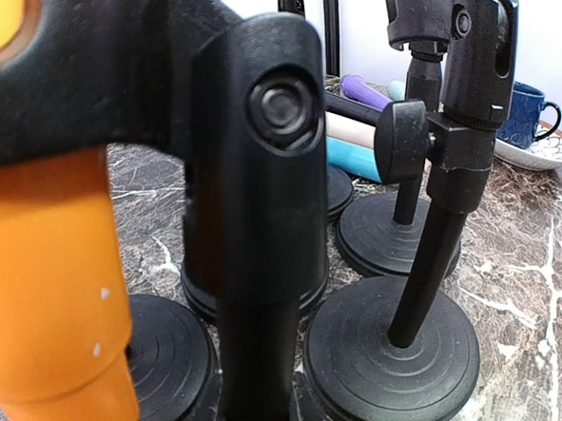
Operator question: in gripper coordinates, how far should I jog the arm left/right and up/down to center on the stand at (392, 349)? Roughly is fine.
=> right 8 cm and down 4 cm
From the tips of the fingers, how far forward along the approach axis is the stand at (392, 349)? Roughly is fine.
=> about 5 cm
